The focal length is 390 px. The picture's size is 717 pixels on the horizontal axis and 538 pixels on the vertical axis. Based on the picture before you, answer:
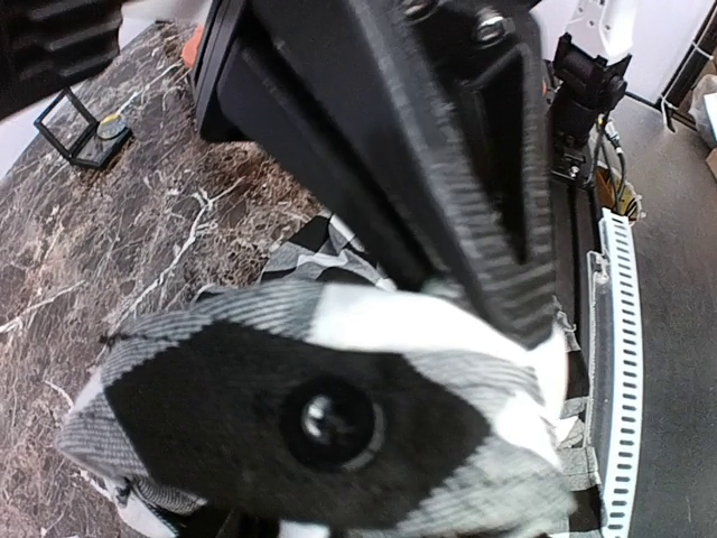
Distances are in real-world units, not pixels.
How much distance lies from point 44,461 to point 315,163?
361 millimetres

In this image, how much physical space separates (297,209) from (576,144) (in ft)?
1.170

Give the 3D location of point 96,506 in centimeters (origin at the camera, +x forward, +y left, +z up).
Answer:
(22.3, 20.3, -19.0)

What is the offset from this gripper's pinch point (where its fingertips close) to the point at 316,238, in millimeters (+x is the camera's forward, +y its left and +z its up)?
(243, 31, 82)

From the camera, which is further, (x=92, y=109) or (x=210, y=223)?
(x=92, y=109)

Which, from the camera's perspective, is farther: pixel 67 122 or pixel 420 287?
pixel 67 122

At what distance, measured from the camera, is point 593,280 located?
328mm

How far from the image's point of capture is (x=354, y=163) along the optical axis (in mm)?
64

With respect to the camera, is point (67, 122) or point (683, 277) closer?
point (683, 277)

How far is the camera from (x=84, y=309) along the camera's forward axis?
0.999 feet

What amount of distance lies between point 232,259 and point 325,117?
0.289 metres

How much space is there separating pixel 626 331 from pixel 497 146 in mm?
345

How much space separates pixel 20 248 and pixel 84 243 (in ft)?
0.344

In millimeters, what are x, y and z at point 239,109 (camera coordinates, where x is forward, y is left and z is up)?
(74, 23, 34)

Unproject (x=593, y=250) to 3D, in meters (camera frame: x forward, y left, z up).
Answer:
(0.351, -0.258, 0.021)

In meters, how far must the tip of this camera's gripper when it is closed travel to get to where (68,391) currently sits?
0.310

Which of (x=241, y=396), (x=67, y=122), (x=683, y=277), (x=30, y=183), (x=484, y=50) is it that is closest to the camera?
(x=241, y=396)

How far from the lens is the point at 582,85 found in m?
0.336

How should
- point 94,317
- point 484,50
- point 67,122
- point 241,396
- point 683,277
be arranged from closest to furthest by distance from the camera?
point 241,396 < point 484,50 < point 94,317 < point 683,277 < point 67,122

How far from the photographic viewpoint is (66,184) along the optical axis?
0.379 m

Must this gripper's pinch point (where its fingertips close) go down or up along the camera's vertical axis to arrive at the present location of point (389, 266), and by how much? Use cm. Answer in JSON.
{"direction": "up", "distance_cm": 5.5}

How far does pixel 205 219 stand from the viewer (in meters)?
0.356

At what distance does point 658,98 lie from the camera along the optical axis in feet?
1.631

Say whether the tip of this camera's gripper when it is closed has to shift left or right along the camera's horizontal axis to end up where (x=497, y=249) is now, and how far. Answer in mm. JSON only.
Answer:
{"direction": "right", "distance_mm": 21}

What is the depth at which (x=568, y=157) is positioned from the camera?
404 mm

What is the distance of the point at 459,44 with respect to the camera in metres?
0.065
